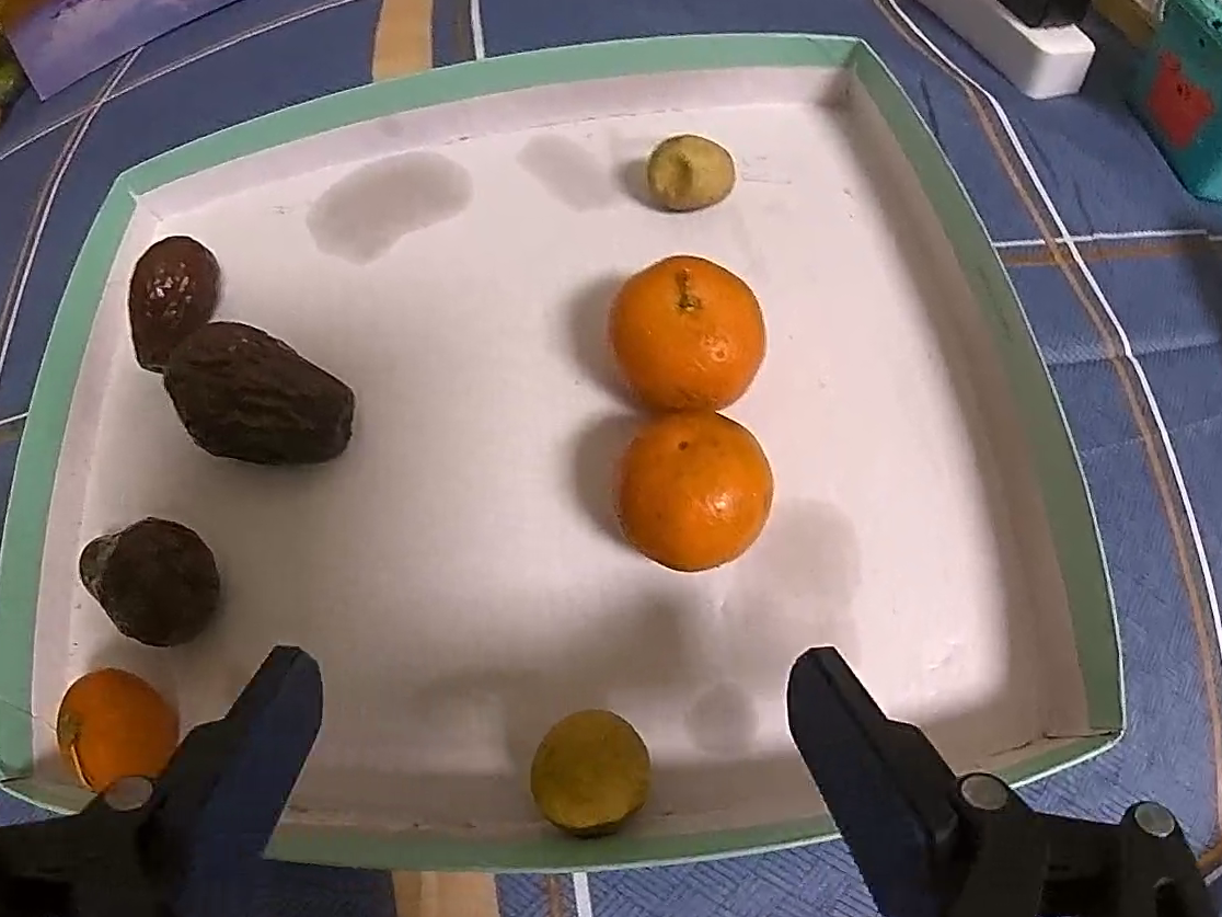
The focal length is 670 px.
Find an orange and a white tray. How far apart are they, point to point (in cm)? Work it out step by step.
Orange: pixel (695, 480), depth ≈ 13.4 cm
White tray: pixel (440, 238), depth ≈ 20.5 cm
Difference across the image ≈ 10.0 cm
Depth difference = 20.5 − 13.4 = 7.1 cm
Total distance = √(difference across the image² + depth difference²) = √(10.0² + 7.1²) = 12.3 cm
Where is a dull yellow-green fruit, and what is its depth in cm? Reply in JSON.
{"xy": [592, 763], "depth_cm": 12.4}
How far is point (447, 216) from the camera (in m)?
0.208
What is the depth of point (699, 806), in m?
0.136
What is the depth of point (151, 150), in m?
0.257
